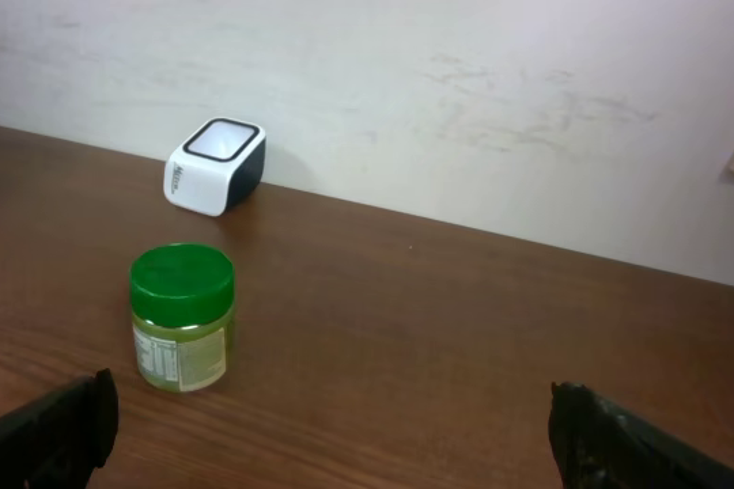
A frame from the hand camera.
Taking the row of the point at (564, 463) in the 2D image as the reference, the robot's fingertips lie above it.
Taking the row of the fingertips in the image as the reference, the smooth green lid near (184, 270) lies above it.
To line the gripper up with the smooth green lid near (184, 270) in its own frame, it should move 9.1 cm left and 6.3 cm down.
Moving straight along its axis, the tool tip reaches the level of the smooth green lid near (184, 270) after 17.8 cm.
